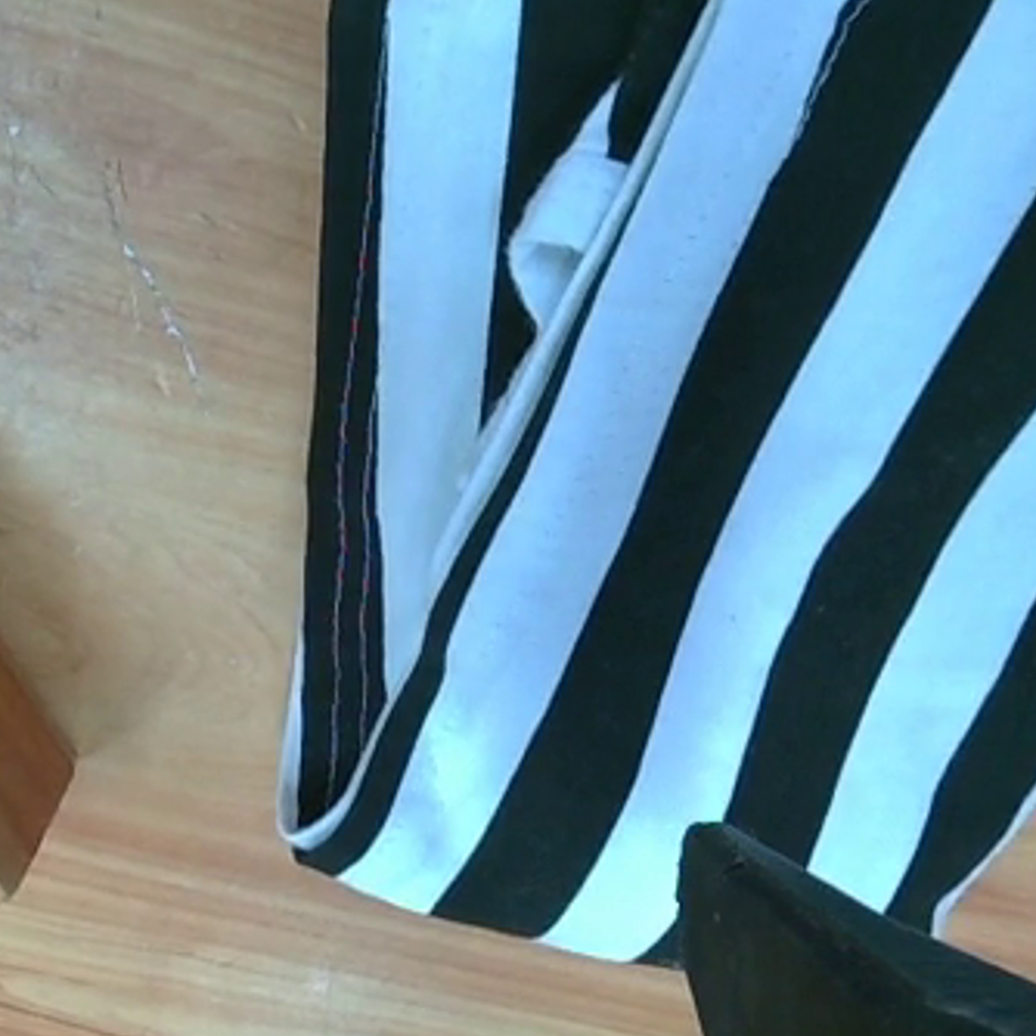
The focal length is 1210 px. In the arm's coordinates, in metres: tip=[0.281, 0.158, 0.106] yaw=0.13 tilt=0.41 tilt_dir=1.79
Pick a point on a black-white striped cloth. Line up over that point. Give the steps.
Black-white striped cloth: pixel (842, 423)
Where the gripper would land: (348, 617)
Error right in the image ≈ 0.077 m
Error up in the image ≈ 0.040 m
Image right, in the arm's axes = (cos(yaw), sin(yaw)) = (cos(0.13), sin(0.13)) = (0.992, 0.130)
Image up, in the arm's axes = (-sin(yaw), cos(yaw)) = (-0.130, 0.992)
Move = error right × image right + error up × image up = 0.077 × (0.992, 0.130) + 0.040 × (-0.130, 0.992) = (0.071, 0.050) m
Goal = tip + move = (0.281, 0.158) + (0.071, 0.050) = (0.352, 0.208) m
Length of the move = √(0.071² + 0.050²) = 0.087 m
Already lined up (within 0.02 m)? 0.087 ≥ 0.02, so no
